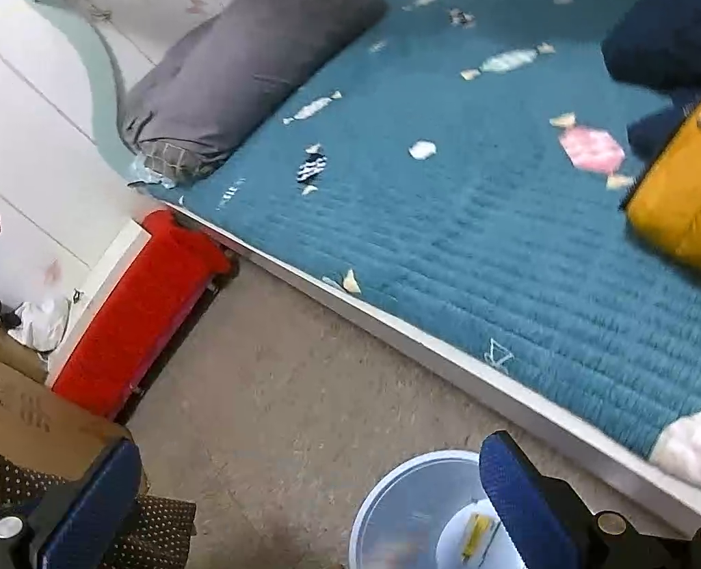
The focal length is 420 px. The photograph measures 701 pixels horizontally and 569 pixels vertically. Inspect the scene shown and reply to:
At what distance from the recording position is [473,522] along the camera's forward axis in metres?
0.611

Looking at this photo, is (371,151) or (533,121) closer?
(533,121)

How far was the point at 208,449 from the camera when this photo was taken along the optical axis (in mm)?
1107

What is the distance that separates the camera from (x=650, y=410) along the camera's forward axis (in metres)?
0.245

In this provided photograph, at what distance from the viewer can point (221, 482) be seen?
1.007m

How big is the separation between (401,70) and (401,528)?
865 mm

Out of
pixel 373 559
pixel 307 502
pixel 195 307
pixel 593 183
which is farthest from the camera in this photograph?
pixel 195 307

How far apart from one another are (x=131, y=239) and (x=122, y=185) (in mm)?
320

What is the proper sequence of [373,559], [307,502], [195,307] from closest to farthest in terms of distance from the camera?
[373,559], [307,502], [195,307]

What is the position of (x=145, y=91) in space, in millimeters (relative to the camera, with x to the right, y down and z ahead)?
(-701, -702, 1250)

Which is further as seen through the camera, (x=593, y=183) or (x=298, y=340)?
(x=298, y=340)

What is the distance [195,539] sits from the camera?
93.0 centimetres

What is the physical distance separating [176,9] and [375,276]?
1.613m

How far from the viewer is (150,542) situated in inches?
16.82

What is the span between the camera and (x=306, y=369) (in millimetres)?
1083

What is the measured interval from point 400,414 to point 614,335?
24.41 inches

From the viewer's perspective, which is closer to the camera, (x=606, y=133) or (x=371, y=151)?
(x=606, y=133)

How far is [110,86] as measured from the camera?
1.319 m

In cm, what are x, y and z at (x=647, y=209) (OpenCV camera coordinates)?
(23.5, -6.4, 26.9)

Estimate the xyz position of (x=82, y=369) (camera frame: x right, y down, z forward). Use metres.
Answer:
(-0.938, 0.288, 1.244)

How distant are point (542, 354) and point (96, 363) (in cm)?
143.4

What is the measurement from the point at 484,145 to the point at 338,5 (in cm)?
86.6

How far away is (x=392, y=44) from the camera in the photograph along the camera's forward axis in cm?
95.4
